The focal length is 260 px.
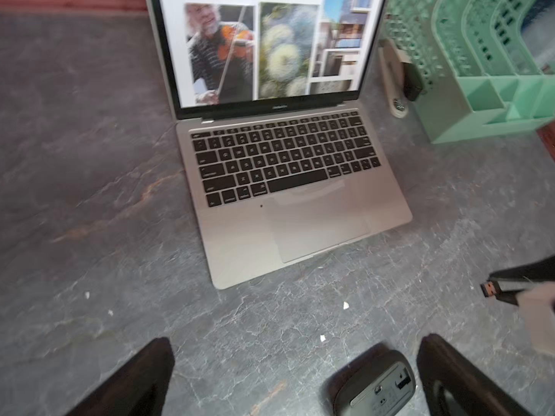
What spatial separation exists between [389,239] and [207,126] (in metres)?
0.30

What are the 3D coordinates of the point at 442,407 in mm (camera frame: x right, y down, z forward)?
(53, 60, 80)

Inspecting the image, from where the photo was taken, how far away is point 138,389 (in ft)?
0.26

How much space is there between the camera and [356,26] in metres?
0.35

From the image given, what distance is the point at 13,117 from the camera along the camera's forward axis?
32.2cm

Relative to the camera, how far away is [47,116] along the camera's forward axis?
1.085ft

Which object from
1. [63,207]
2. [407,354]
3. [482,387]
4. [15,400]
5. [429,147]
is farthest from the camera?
[429,147]

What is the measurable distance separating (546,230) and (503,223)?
4.34 inches

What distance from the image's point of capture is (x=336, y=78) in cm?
39.9

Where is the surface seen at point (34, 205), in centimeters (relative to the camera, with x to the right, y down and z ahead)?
(-26.1, -0.3, 29.8)

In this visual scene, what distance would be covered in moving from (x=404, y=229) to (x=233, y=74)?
326 millimetres

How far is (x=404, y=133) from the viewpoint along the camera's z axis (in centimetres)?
45.5

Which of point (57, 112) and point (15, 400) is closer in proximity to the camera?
point (15, 400)

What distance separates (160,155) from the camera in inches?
13.54

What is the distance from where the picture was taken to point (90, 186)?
31.6 cm

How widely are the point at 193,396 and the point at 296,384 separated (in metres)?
0.11

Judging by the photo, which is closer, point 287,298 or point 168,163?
point 287,298

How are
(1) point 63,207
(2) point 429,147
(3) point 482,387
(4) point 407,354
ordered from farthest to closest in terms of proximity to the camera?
(2) point 429,147
(4) point 407,354
(1) point 63,207
(3) point 482,387

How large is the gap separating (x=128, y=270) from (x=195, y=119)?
0.20 metres

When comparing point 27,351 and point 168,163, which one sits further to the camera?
point 168,163

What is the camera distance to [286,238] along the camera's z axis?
0.34m

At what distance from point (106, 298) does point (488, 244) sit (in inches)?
21.88

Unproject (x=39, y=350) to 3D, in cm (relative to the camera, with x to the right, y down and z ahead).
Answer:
(-22.2, 12.5, 26.1)
